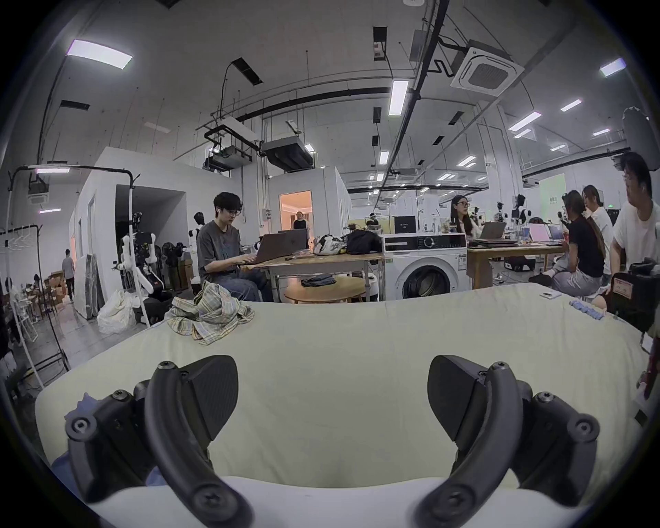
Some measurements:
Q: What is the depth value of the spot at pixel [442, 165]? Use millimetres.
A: approx. 6927 millimetres
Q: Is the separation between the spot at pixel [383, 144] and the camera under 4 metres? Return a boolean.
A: false
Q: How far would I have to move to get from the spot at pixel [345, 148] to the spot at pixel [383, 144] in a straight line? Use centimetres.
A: approx. 156.7 centimetres
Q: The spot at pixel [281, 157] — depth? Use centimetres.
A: approx. 478.5 centimetres
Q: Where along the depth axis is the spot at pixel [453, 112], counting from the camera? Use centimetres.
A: approx. 460.9 centimetres
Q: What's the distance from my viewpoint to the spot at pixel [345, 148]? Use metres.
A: approx. 7.219 metres
